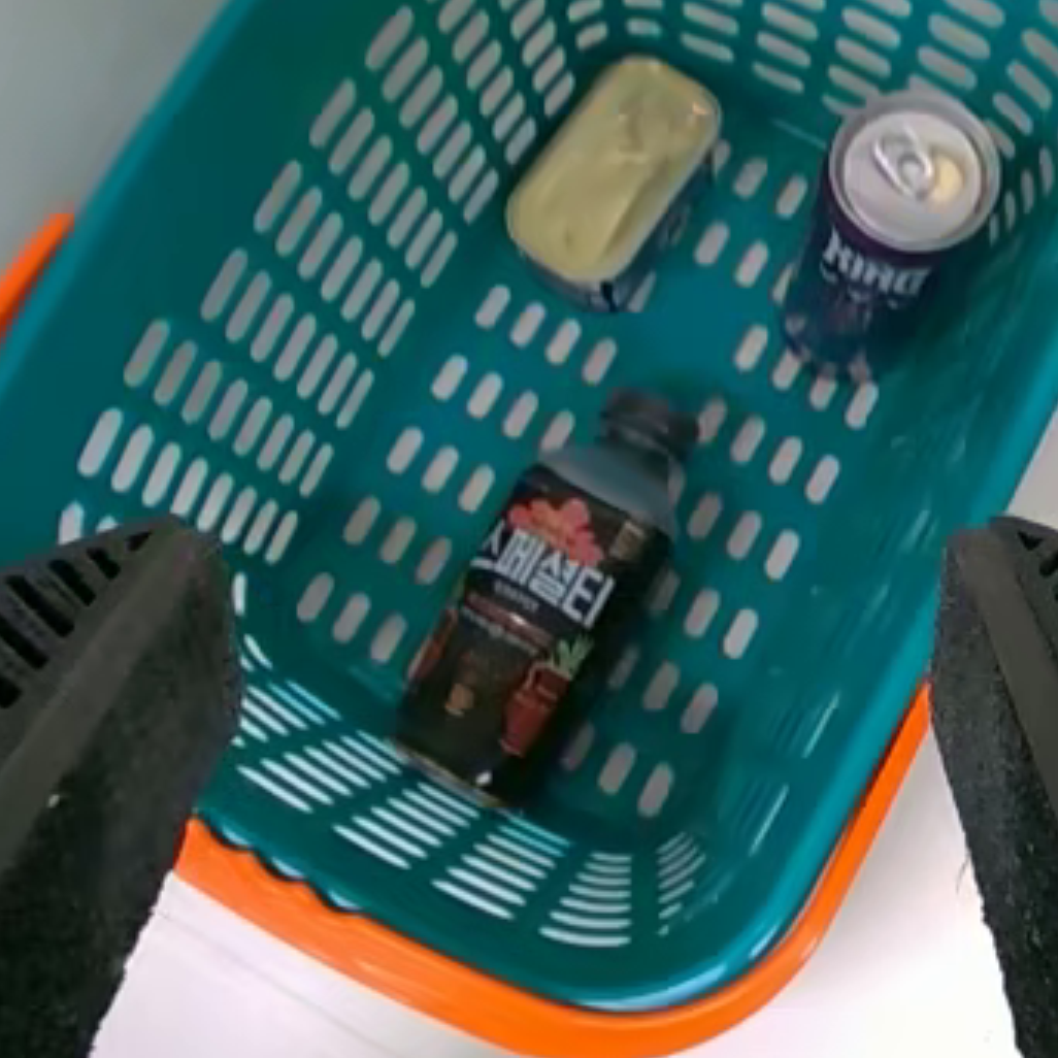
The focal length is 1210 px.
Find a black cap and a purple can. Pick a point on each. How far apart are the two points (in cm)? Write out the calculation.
Black cap: at (645, 416), depth ≈ 46.8 cm
Purple can: at (911, 165), depth ≈ 38.5 cm
Difference in the image plane ≈ 11.7 cm
Depth difference = 46.8 − 38.5 = 8.3 cm
Total distance = √(difference in the image plane² + depth difference²) = √(11.7² + 8.3²) = 14.3 cm
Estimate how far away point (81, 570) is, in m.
0.11
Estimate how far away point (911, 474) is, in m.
0.41
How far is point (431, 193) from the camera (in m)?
0.48
